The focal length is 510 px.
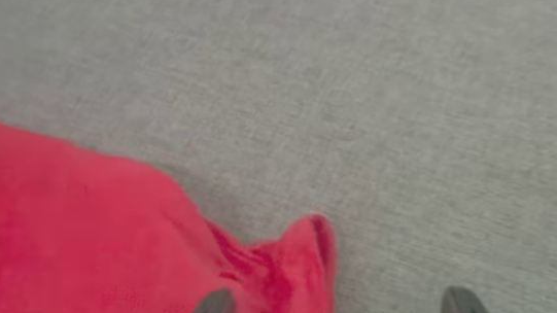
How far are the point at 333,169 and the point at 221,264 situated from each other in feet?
0.165

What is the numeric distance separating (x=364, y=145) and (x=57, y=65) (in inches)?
5.02

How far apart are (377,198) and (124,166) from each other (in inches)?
3.21

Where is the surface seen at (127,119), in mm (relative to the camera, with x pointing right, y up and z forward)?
(-55, 13, 194)

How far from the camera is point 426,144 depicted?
17.4 cm

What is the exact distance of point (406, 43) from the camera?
0.201 m

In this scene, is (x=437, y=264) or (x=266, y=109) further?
(x=266, y=109)

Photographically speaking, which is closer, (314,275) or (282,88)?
(314,275)

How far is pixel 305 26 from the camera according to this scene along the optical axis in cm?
21.1

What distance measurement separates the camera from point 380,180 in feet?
0.551

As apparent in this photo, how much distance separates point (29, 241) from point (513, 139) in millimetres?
161

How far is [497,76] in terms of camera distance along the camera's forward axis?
0.187 metres

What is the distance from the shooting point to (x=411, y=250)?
0.153 m

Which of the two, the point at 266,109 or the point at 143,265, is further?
the point at 266,109

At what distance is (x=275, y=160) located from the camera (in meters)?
0.177

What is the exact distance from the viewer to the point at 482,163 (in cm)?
16.8

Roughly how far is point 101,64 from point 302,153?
92 millimetres

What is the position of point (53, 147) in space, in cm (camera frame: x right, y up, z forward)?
(-7.3, 0.2, 17.4)

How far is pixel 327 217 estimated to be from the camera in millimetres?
163

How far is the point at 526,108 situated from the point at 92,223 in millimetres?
152

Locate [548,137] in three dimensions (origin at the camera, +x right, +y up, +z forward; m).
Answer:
(0.094, 0.007, 0.171)
